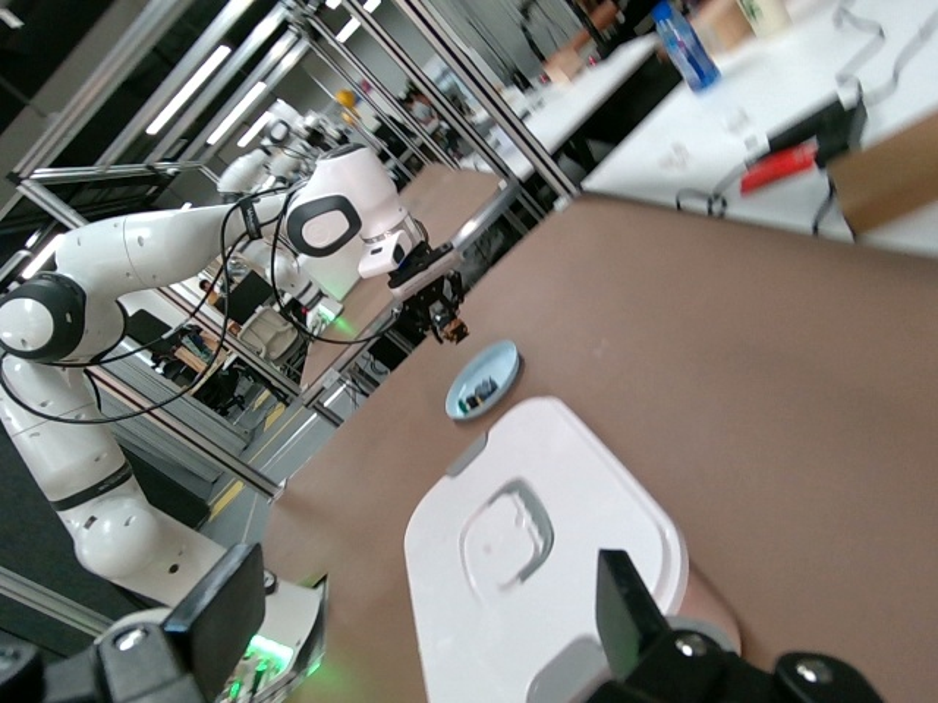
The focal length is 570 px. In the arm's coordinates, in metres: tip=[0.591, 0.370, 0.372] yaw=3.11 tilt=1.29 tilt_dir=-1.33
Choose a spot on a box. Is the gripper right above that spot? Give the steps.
Box: at (543, 563)
Going straight down, the gripper lands: below the image
Error right in the image: about -0.111 m
Error up in the image: about 0.204 m
Image right, in the arm's axes = (cos(yaw), sin(yaw)) = (cos(3.11), sin(3.11)) = (-1.000, 0.032)
Image up, in the arm's axes = (-sin(yaw), cos(yaw)) = (-0.032, -1.000)
Move = error right * image right + error up * image up = -0.111 * (-1.000, 0.032) + 0.204 * (-0.032, -1.000) = (0.104, -0.208) m
Goal = tip + move = (0.591, 0.370) + (0.104, -0.208) = (0.695, 0.162) m
Distance to move = sqrt(0.104^2 + (-0.208)^2) = 0.233 m
Lined up (within 0.02 m)? 0.233 >= 0.02, so no
